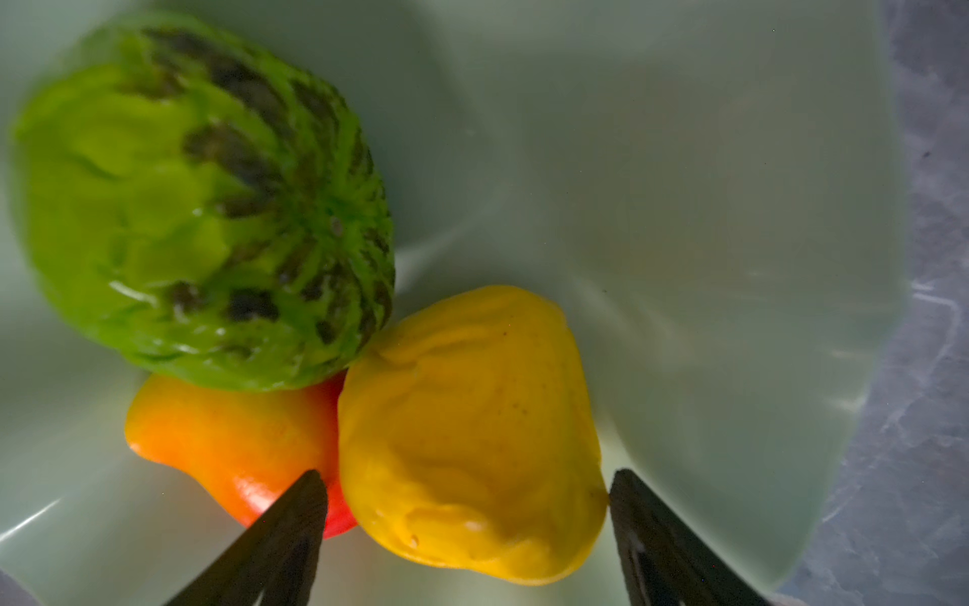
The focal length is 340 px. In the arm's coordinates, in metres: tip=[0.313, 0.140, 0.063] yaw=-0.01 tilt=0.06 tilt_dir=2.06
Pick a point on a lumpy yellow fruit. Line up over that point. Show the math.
Lumpy yellow fruit: pixel (472, 474)
Going straight down, the gripper lands at: (469, 488)
Offset right in the picture ≈ 0.002 m
Offset up in the picture ≈ 0.017 m
Picture right, in the arm's axes = (cos(yaw), sin(yaw)) = (cos(-0.01), sin(-0.01)) = (1.000, -0.010)
Picture up, in the arm's axes = (-sin(yaw), cos(yaw)) = (0.010, 1.000)
Move = offset right × picture right + offset up × picture up = 0.002 × (1.000, -0.010) + 0.017 × (0.010, 1.000) = (0.002, 0.017) m
Goal = tip + move = (0.313, 0.140) + (0.002, 0.017) = (0.315, 0.157) m
Distance to move = √(0.002² + 0.017²) = 0.017 m
Lined up before the move (within 0.02 m)? 0.017 < 0.02, so yes
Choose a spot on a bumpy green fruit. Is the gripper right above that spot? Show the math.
Bumpy green fruit: pixel (203, 217)
Going straight down, the gripper lands at: (469, 488)
Offset right in the picture ≈ -0.039 m
Offset up in the picture ≈ 0.074 m
Picture right, in the arm's axes = (cos(yaw), sin(yaw)) = (cos(-0.01), sin(-0.01)) = (1.000, -0.010)
Picture up, in the arm's axes = (-sin(yaw), cos(yaw)) = (0.010, 1.000)
Move = offset right × picture right + offset up × picture up = -0.039 × (1.000, -0.010) + 0.074 × (0.010, 1.000) = (-0.038, 0.074) m
Goal = tip + move = (0.313, 0.140) + (-0.038, 0.074) = (0.275, 0.214) m
Distance to move = √((-0.038)² + 0.074²) = 0.083 m
Lined up (within 0.02 m)? 0.083 ≥ 0.02, so no
